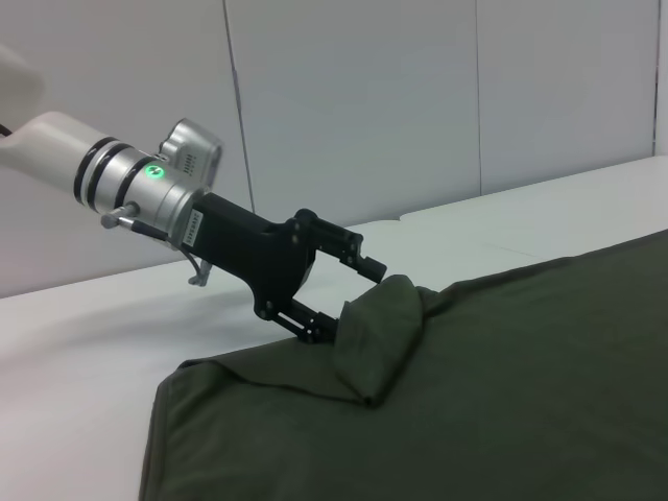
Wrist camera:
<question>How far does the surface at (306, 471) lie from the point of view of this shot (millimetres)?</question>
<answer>about 343 millimetres</answer>
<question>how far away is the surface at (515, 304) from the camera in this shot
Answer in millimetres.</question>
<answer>about 549 millimetres</answer>
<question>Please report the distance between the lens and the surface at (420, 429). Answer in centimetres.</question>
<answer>about 37.2 centimetres</answer>
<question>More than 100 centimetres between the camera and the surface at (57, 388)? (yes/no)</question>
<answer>no</answer>
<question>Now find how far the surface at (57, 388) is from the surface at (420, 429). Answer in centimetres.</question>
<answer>about 28.9 centimetres</answer>
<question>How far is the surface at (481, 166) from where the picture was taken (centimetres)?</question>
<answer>about 102.0 centimetres</answer>
